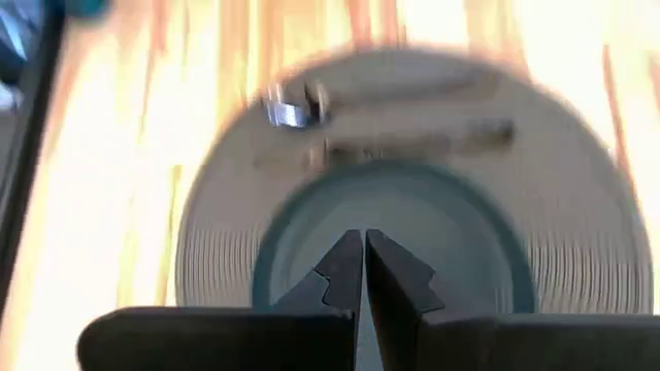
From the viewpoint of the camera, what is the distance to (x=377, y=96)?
0.309 m

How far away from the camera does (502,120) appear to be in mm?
275

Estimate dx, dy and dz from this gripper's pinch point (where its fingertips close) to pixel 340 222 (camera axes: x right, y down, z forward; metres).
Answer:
(-0.003, 0.008, 0.175)

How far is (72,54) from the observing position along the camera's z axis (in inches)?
17.32

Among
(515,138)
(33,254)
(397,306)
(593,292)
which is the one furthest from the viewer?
(33,254)

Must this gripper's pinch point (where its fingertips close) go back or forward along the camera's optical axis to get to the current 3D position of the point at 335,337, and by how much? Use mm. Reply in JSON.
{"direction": "back", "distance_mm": 76}

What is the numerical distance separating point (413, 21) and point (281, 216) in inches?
8.98

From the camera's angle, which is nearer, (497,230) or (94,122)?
(497,230)

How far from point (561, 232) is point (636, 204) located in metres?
0.054

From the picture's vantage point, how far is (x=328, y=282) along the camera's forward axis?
0.068 meters

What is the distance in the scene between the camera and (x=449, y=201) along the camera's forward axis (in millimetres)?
267

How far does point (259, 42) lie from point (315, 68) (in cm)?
8.0

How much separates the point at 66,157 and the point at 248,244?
0.266m

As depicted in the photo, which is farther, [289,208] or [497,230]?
[289,208]

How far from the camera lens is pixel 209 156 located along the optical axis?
1.105 ft

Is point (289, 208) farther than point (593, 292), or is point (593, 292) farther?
point (289, 208)

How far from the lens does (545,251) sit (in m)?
0.241

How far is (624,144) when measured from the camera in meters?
0.248

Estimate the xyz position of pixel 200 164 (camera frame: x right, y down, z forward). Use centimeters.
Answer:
(-13.4, -2.6, 33.9)

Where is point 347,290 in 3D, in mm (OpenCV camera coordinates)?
(3, 20, 65)

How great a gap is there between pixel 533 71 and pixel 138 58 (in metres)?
0.433

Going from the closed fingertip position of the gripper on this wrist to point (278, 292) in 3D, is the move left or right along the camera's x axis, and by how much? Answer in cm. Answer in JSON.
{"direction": "left", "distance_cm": 5.5}

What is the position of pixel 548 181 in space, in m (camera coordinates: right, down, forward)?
(0.165, -0.006, 0.254)

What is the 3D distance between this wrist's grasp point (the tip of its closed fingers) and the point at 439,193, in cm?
18.0

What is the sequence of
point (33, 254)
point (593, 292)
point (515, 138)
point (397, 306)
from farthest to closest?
point (33, 254) > point (515, 138) > point (593, 292) > point (397, 306)

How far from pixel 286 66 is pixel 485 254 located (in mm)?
260

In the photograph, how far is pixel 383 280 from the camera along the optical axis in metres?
0.080
